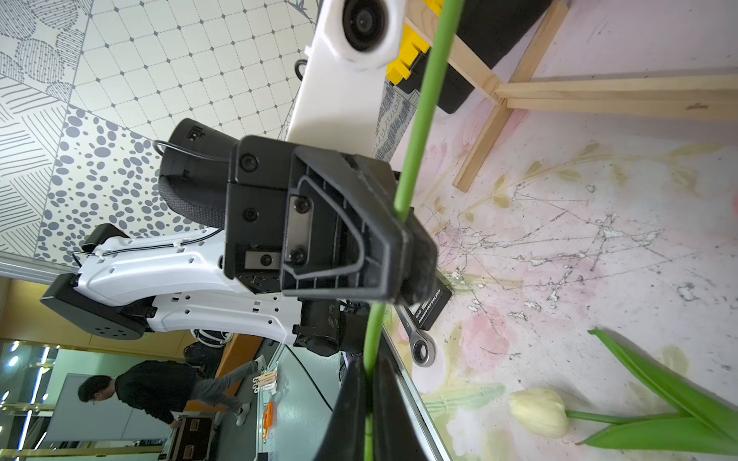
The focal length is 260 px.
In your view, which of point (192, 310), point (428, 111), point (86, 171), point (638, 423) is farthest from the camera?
point (86, 171)

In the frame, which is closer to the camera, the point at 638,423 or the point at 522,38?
the point at 638,423

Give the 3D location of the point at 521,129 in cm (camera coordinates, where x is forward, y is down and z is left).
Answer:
(36.2, -12.5, -21.8)

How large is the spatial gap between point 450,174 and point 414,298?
0.417 meters

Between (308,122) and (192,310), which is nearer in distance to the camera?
(308,122)

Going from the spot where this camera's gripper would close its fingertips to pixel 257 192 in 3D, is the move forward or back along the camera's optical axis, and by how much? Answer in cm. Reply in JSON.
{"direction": "forward", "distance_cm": 2.9}

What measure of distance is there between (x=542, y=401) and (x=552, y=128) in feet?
0.946

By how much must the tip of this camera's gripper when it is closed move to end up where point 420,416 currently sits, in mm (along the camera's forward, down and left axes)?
(257, 192, -75)

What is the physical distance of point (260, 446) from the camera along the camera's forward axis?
725 millimetres

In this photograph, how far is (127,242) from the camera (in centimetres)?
28.3

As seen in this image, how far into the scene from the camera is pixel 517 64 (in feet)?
1.326

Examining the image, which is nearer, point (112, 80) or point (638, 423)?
point (638, 423)

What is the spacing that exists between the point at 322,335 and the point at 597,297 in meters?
0.361

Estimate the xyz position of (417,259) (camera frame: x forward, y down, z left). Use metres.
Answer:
(0.068, 0.008, -0.014)

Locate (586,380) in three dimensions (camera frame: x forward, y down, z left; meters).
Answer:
(0.226, 0.127, -0.193)

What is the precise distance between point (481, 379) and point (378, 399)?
289 mm

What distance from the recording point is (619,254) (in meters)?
0.234

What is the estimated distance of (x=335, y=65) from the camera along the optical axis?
0.123m

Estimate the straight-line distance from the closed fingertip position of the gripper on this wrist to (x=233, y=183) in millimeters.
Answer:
96

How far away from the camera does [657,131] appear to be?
0.239m

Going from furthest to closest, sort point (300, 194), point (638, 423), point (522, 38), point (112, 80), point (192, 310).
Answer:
point (112, 80), point (522, 38), point (192, 310), point (638, 423), point (300, 194)

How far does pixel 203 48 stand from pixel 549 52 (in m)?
0.585

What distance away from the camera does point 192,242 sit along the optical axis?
0.266m

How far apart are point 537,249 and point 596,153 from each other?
0.110 metres

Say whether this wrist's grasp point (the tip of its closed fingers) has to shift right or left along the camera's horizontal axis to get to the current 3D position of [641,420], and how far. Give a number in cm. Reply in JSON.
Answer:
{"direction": "right", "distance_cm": 20.0}

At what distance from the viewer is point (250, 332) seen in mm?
393

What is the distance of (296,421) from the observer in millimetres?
611
